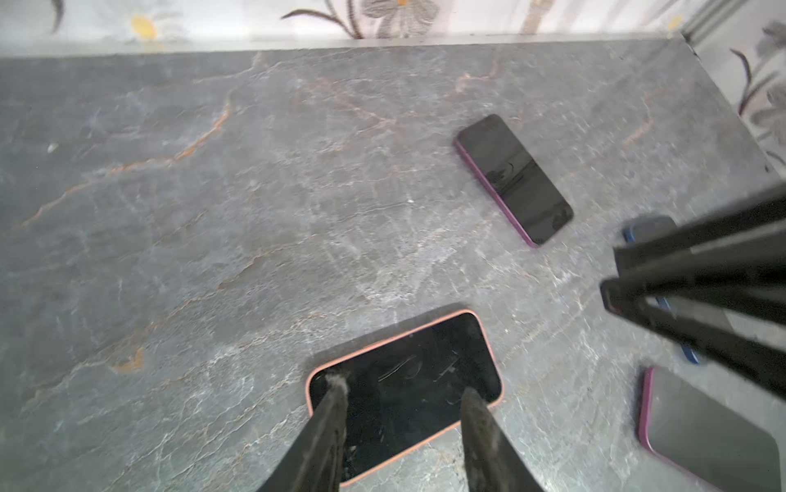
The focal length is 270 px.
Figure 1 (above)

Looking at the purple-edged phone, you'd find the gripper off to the left in this shot.
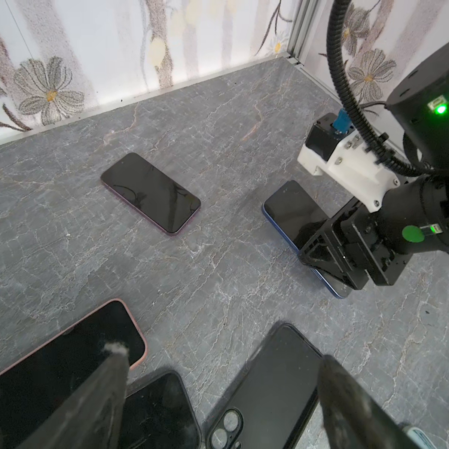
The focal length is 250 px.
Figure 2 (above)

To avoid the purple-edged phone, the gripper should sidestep right.
